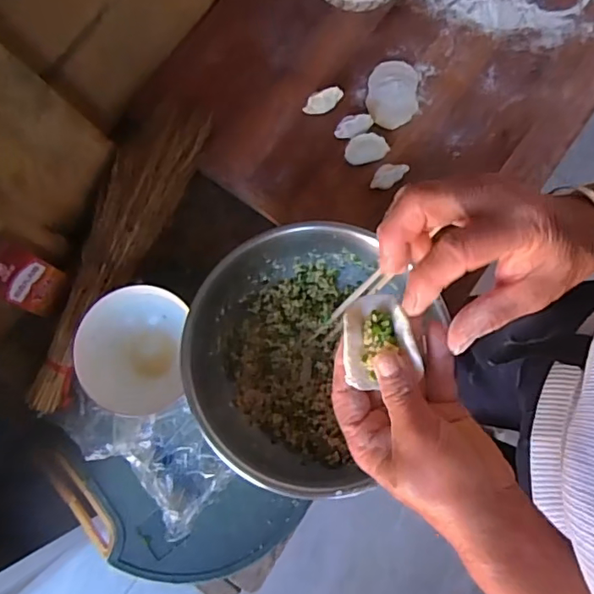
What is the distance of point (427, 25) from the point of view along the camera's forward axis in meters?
0.691

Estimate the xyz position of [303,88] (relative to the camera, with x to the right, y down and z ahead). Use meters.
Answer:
(0.008, -0.267, 0.680)

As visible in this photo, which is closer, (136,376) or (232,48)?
(136,376)

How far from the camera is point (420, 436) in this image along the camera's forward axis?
0.983 ft

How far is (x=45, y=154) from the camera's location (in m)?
0.558

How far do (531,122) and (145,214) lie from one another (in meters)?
0.485

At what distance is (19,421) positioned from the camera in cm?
62.8

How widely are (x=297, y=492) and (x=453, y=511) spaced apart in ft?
0.796

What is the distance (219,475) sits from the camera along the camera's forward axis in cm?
61.0

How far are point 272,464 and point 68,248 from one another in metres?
0.359

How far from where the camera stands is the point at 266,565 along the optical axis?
0.602m

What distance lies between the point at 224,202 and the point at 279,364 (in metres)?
0.214

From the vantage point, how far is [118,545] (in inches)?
23.78

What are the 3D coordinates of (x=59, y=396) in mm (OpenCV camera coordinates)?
(-271, 114, 609)

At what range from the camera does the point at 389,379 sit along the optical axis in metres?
0.316

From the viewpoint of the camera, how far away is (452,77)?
0.679 meters

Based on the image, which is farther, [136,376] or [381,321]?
[136,376]

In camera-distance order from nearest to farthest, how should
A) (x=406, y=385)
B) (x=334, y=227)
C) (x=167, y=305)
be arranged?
(x=406, y=385), (x=334, y=227), (x=167, y=305)

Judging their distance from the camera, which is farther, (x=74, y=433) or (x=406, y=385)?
(x=74, y=433)

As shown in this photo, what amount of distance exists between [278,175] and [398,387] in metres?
0.391

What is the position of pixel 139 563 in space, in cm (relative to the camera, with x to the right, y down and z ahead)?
(-17.7, 29.9, 59.8)

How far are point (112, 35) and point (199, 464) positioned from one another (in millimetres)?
510

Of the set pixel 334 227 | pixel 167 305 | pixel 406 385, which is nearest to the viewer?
pixel 406 385
